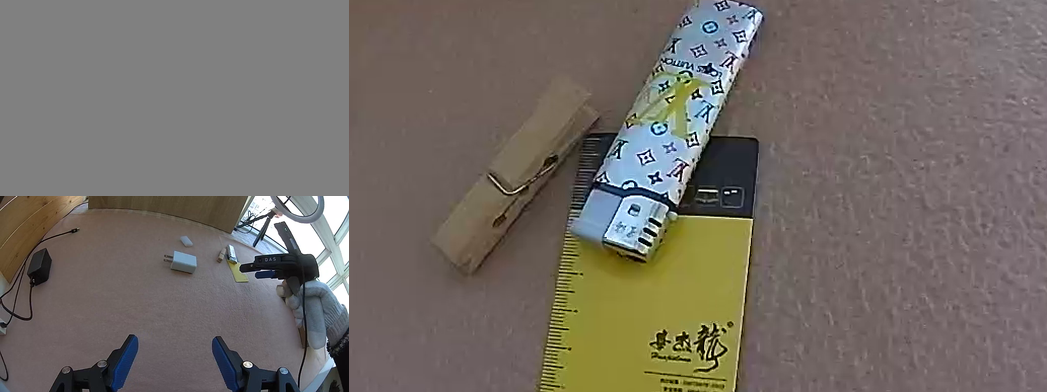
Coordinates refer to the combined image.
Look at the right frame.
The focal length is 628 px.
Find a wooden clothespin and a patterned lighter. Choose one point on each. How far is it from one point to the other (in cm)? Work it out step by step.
Wooden clothespin: pixel (515, 190), depth: about 16.6 cm
Patterned lighter: pixel (676, 116), depth: about 16.0 cm
Difference across the image: about 4.7 cm
Depth difference = 16.6 - 16.0 = 0.6 cm
Total distance = sqrt(difference across the image^2 + depth difference^2) = sqrt(4.7^2 + 0.6^2) = 4.7 cm
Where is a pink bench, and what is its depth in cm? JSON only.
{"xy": [1006, 194], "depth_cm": 14.5}
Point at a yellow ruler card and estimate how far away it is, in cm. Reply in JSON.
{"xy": [644, 365], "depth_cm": 15.3}
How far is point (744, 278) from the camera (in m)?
0.15
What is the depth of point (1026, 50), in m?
0.15
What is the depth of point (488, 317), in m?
0.17
